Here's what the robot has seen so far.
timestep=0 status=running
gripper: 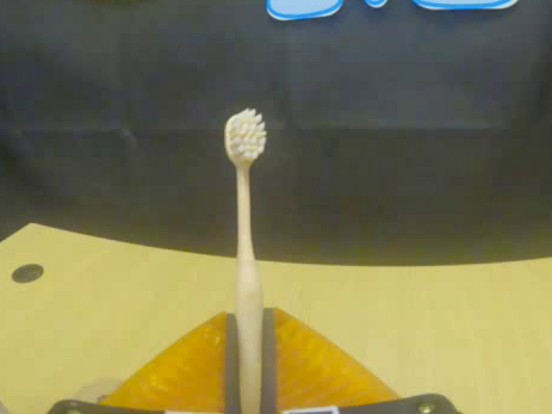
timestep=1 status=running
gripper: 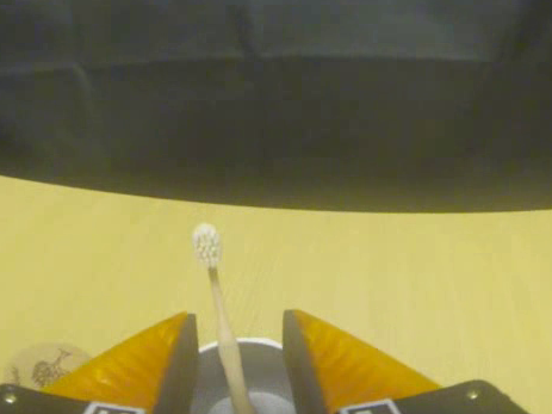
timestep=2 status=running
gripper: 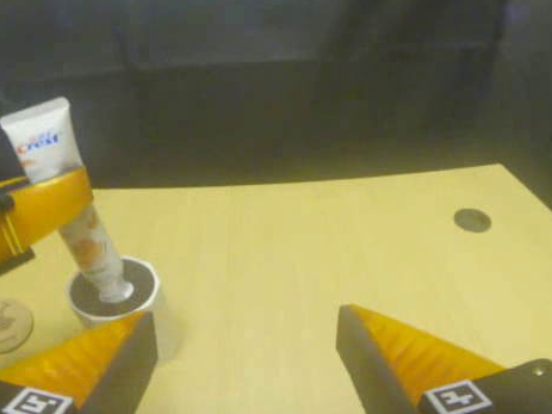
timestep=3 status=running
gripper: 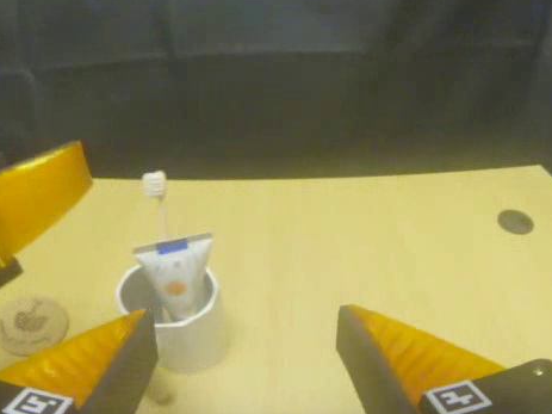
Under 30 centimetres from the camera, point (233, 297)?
No.
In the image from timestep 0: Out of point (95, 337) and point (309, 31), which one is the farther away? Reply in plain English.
Checking point (95, 337) against point (309, 31), the farther from the camera turns out to be point (309, 31).
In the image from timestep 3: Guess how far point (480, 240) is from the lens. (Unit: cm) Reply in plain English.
Relative to the camera, point (480, 240) sits at a depth of 42.7 centimetres.
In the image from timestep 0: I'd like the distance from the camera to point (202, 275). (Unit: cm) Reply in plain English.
The camera is separated from point (202, 275) by 50.2 centimetres.
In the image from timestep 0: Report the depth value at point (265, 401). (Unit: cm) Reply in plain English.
The camera depth at point (265, 401) is 9.3 centimetres.
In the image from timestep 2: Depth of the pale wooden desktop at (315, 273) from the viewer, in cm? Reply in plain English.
Relative to the camera, the pale wooden desktop at (315, 273) sits at a depth of 41.8 centimetres.
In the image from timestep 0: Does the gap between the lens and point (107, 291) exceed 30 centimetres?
Yes.
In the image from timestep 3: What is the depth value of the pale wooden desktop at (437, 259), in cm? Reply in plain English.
Along the camera's viewing axis, the pale wooden desktop at (437, 259) is 41.1 centimetres out.
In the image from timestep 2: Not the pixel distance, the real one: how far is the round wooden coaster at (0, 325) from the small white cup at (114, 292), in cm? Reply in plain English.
The segment joining the round wooden coaster at (0, 325) and the small white cup at (114, 292) has a length of 19.2 centimetres.
